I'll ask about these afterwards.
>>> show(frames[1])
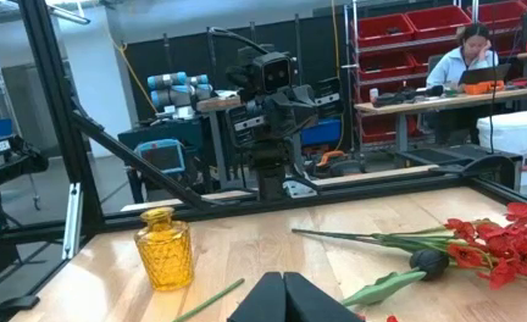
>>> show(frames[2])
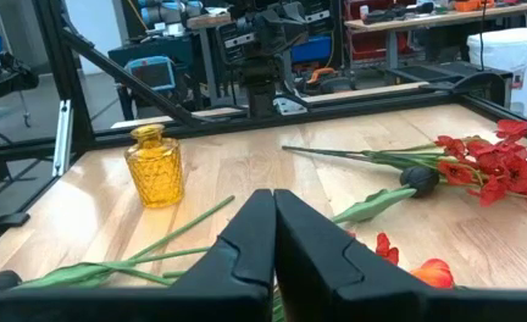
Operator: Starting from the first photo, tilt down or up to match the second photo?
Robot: down
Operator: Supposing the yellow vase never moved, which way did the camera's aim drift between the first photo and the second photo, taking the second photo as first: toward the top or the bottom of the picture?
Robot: the top
